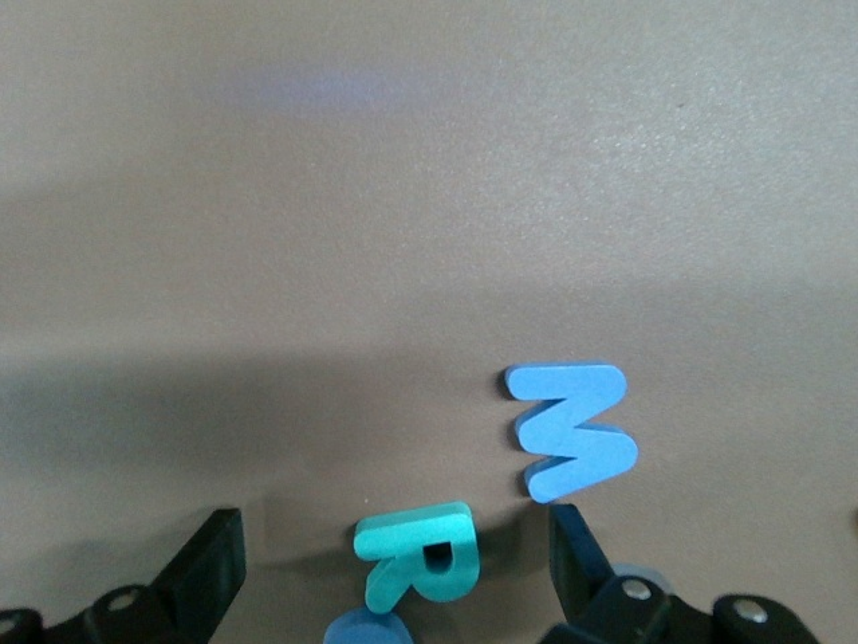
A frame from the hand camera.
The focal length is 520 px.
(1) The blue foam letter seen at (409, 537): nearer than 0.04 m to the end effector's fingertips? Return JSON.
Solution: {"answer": true}
